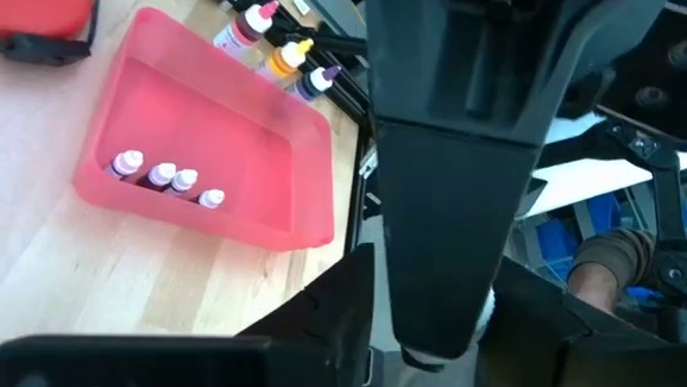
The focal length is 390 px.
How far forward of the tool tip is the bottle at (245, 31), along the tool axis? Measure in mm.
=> 385 millimetres ahead.
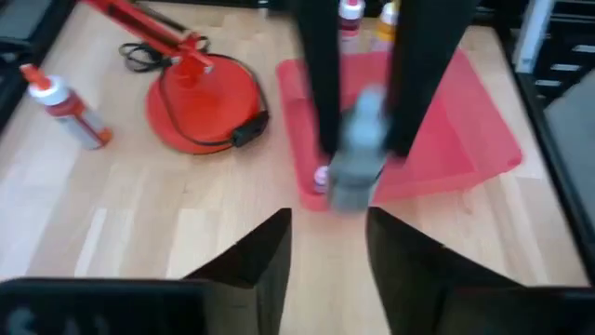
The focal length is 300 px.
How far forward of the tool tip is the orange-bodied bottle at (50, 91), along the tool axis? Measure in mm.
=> 207 millimetres ahead.
